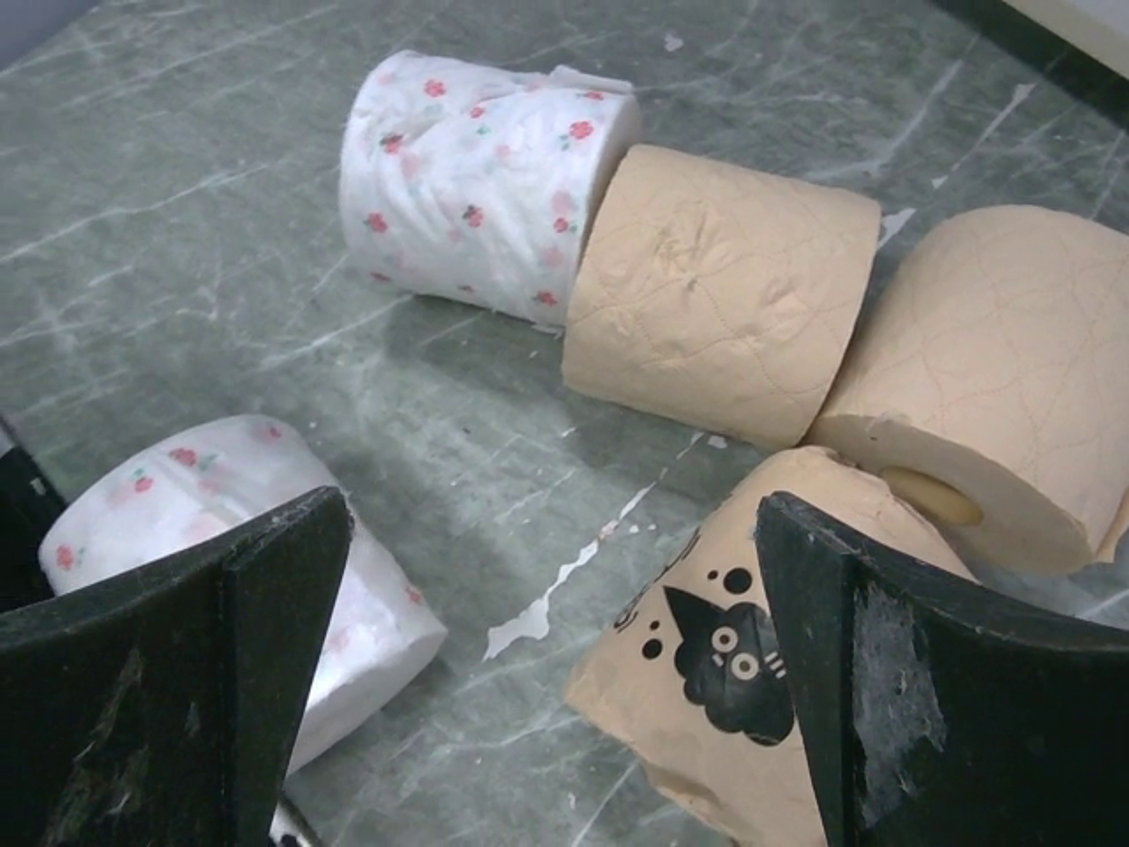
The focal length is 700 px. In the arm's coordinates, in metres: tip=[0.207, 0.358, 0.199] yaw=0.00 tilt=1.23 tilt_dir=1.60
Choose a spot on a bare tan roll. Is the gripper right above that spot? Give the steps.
Bare tan roll: at (981, 389)
Where the gripper would land: (606, 590)
Gap right in the image ~ 0.137 m
Gap up in the image ~ 0.057 m
Image right, in the arm's axes = (cos(yaw), sin(yaw)) = (cos(0.00), sin(0.00)) = (1.000, 0.000)
Image up, in the arm's axes = (-sin(yaw), cos(yaw)) = (0.000, 1.000)
Move = gap right * image right + gap up * image up = 0.137 * (1.000, 0.000) + 0.057 * (0.000, 1.000) = (0.137, 0.057) m
New position = tip + move = (0.207, 0.358) + (0.137, 0.057) = (0.344, 0.415) m
Length of the move = sqrt(0.137**2 + 0.057**2) = 0.148 m
Lined up (within 0.02 m)? 0.148 >= 0.02, so no
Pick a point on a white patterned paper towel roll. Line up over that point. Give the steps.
White patterned paper towel roll: at (477, 168)
Where the gripper would land: (606, 590)
Gap right in the image ~ -0.047 m
Gap up in the image ~ 0.160 m
Image right, in the arm's axes = (cos(yaw), sin(yaw)) = (cos(0.00), sin(0.00)) = (1.000, 0.000)
Image up, in the arm's axes = (-sin(yaw), cos(yaw)) = (0.000, 1.000)
Move = gap right * image right + gap up * image up = -0.047 * (1.000, 0.000) + 0.160 * (0.000, 1.000) = (-0.047, 0.160) m
New position = tip + move = (0.207, 0.358) + (-0.047, 0.160) = (0.160, 0.518) m
Length of the move = sqrt((-0.047)**2 + 0.160**2) = 0.167 m
Lined up before the move (within 0.02 m)? 0.167 >= 0.02, so no
